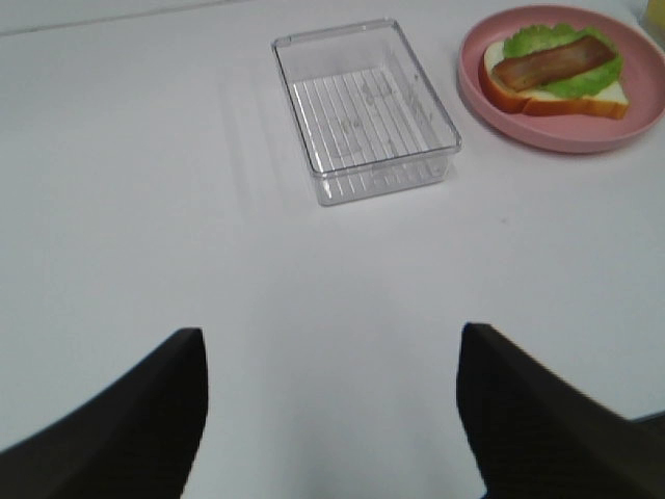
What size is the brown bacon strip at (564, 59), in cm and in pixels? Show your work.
Real size ~ 12.2 cm
Edges: (499, 79), (608, 47)
Size in the image = sqrt((608 - 499)**2 + (79 - 47)**2) = 114 px
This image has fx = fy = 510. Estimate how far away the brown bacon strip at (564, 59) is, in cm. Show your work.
Distance from the camera = focal length * real size / size in the image = 510 * 12.2 / 114 = 54.6 cm
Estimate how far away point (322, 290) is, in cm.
41.3
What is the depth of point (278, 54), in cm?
53.1
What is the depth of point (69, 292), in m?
0.41
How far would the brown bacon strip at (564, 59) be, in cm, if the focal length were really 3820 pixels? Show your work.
Distance from the camera = focal length * real size / size in the image = 3820 * 12.2 / 114 = 408.8 cm
